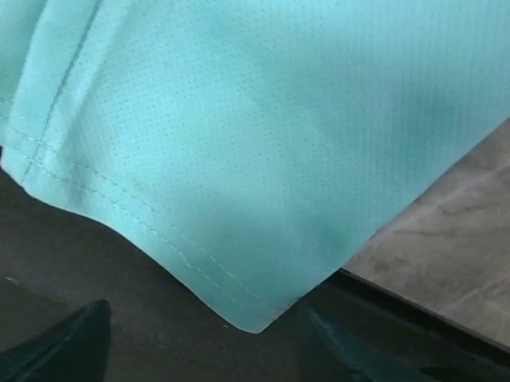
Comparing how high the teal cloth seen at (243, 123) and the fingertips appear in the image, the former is higher.
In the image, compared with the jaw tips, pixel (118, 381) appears lower.
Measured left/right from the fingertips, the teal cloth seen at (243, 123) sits 1.2 centimetres to the right.
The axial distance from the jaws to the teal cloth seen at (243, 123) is 2.4 centimetres.
